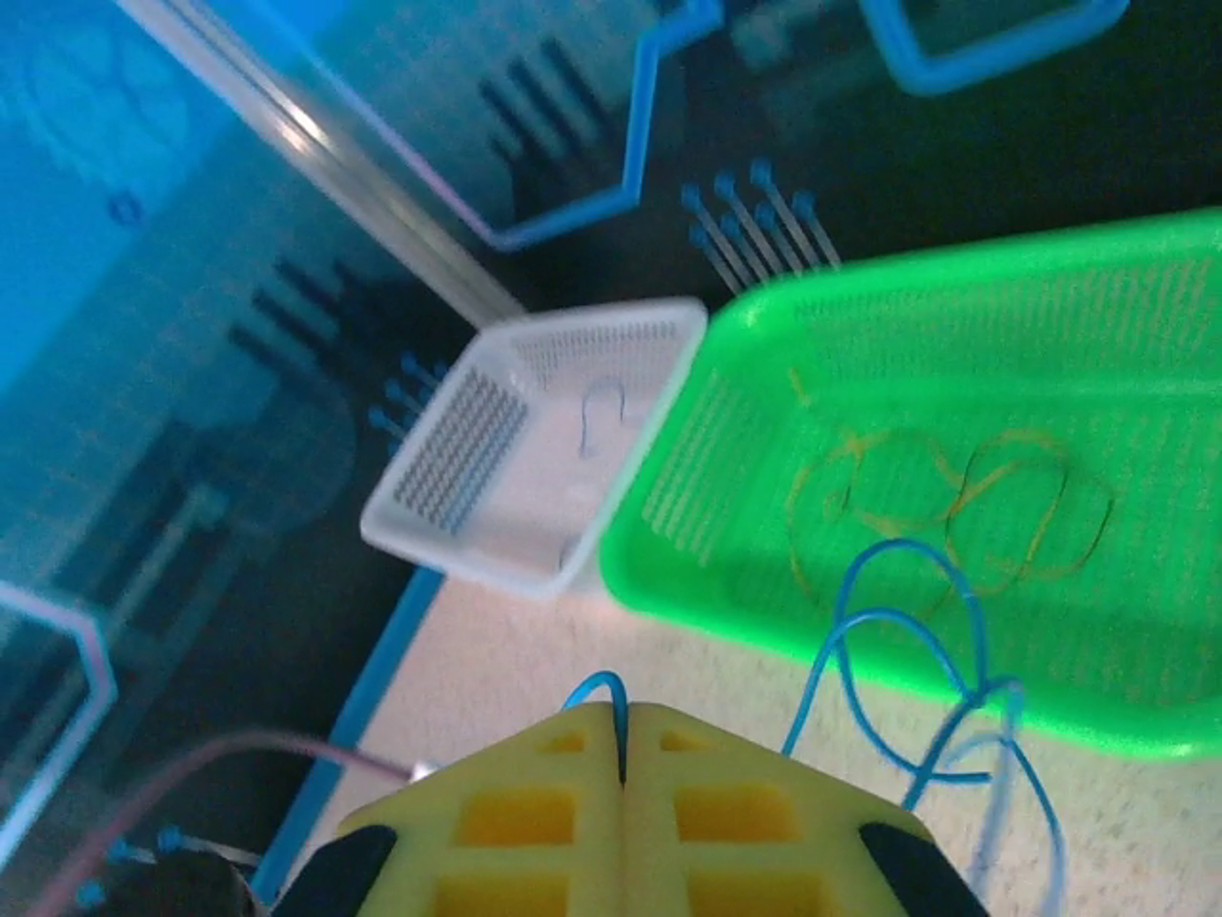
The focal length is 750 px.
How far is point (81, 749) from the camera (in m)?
0.64
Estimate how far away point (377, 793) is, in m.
0.67
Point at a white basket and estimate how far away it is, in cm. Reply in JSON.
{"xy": [503, 486], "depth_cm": 80.8}
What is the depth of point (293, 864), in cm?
70.0
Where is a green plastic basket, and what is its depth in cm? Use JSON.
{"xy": [999, 402], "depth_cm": 48.1}
